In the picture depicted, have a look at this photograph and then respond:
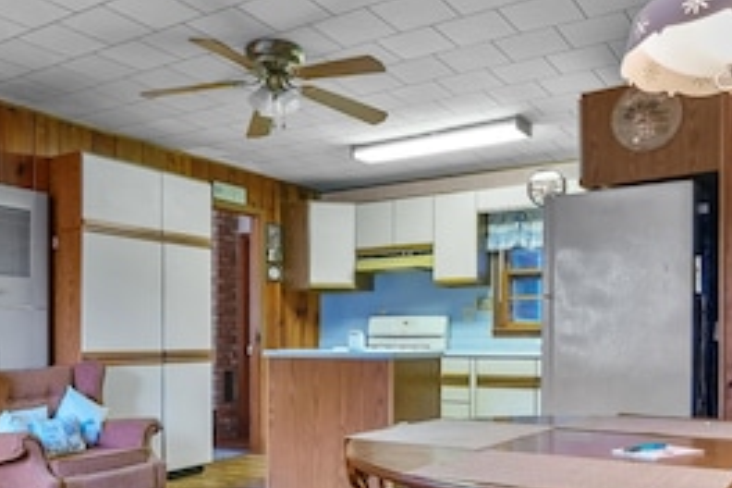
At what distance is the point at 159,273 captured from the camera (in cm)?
523

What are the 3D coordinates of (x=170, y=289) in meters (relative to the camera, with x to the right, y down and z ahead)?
(-1.37, 0.34, 5.32)

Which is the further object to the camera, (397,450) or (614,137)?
(614,137)

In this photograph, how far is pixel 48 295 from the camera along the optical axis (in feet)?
15.8

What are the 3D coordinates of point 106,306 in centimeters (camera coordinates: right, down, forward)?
(-165, 42, 483)

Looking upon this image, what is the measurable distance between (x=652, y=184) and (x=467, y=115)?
5.85 feet

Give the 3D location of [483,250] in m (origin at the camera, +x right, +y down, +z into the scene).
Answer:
(0.98, 0.08, 6.19)

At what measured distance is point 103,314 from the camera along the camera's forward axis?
15.8ft

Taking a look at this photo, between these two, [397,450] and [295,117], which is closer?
[397,450]

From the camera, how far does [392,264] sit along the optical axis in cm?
653

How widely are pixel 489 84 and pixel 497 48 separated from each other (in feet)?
1.77

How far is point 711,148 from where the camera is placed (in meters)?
3.39

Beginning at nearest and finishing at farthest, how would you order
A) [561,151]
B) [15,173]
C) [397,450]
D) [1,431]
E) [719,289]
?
[397,450], [719,289], [1,431], [15,173], [561,151]

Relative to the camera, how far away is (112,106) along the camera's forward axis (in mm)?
4926

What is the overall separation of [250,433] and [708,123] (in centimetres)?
465

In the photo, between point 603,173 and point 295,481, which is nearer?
point 603,173

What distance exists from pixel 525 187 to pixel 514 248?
19.5 inches

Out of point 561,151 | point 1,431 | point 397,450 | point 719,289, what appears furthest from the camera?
point 561,151

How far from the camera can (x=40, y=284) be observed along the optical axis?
4.76 m

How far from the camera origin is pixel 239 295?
6.79m

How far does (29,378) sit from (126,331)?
0.77m

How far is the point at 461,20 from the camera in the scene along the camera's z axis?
360 cm

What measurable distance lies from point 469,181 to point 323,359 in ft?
8.21
